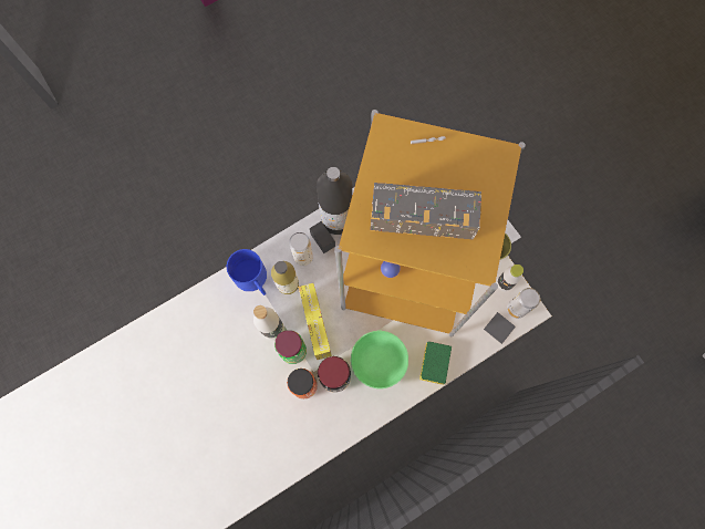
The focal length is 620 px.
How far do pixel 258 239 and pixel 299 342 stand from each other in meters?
1.088

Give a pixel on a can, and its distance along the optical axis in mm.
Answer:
(301, 248), 1545 mm

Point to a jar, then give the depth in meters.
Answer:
(334, 374), 1.478 meters

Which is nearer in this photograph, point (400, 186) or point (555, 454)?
point (400, 186)

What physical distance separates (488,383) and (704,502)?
86.1 cm

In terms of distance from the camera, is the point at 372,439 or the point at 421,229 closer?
the point at 421,229

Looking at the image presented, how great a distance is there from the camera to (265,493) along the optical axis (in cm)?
151.4

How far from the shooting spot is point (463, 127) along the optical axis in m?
2.630

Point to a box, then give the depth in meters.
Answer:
[425,210], 1.081 meters

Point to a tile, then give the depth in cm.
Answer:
(499, 328), 162.0 cm

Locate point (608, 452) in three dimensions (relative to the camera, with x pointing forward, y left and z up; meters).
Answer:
(2.264, -0.940, -0.690)

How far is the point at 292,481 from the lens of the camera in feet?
4.989

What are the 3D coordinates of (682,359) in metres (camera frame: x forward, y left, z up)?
(2.356, -1.261, -0.362)

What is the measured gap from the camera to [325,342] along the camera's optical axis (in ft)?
4.978

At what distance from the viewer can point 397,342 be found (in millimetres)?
1580

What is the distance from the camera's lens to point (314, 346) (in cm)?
151.4

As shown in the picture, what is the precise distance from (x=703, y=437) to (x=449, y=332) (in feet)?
4.344

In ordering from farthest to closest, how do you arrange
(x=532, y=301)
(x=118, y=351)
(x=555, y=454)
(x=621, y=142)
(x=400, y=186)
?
(x=621, y=142) → (x=555, y=454) → (x=118, y=351) → (x=532, y=301) → (x=400, y=186)

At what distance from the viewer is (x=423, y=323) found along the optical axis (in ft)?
5.311

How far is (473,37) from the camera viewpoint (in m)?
2.753

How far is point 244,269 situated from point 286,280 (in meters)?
0.188
